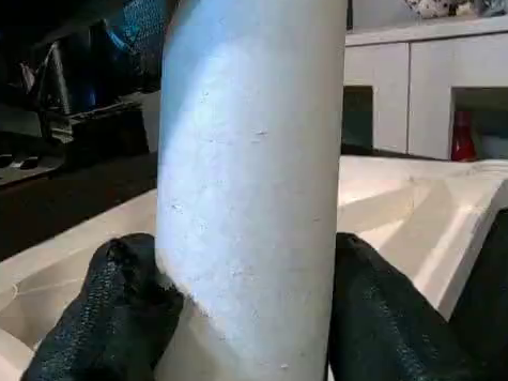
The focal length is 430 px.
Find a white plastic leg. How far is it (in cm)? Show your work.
Position in the image: (251, 202)
Edges: (157, 209), (336, 217)
Apparent size = √((336 - 157)² + (217 - 209)²) = 179 px
Real size ≈ 3.9 cm
Depth = focal length · real size / apparent size = 430 · 3.9 / 179 = 9.4 cm
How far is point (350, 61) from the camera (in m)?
0.73
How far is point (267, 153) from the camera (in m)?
0.09
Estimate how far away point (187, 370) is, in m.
0.09
